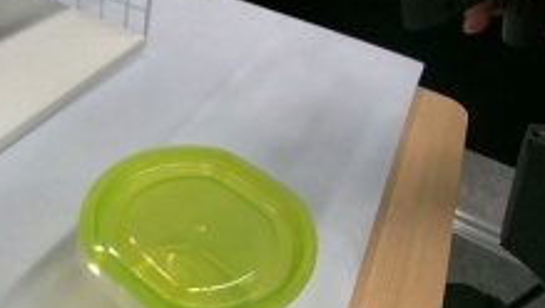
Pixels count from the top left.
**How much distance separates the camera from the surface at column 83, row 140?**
The surface at column 83, row 140 sits about 0.356 m away.

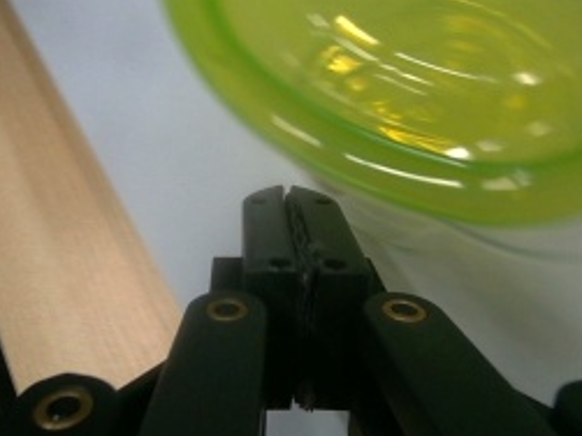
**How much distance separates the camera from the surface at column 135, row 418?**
The surface at column 135, row 418 sits about 0.061 m away.

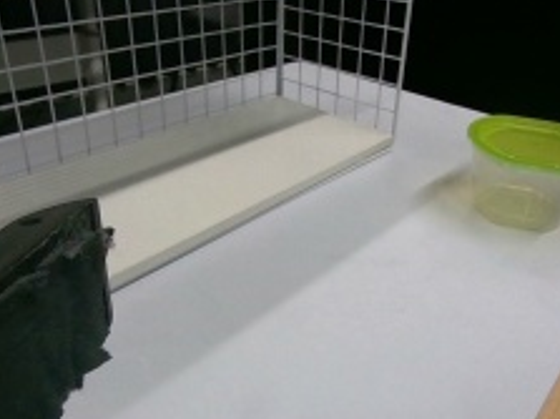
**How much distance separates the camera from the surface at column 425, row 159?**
The surface at column 425, row 159 sits about 0.518 m away.

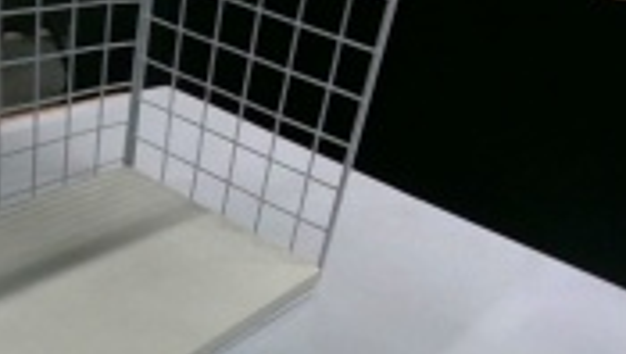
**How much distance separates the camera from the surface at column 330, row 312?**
The surface at column 330, row 312 sits about 0.431 m away.

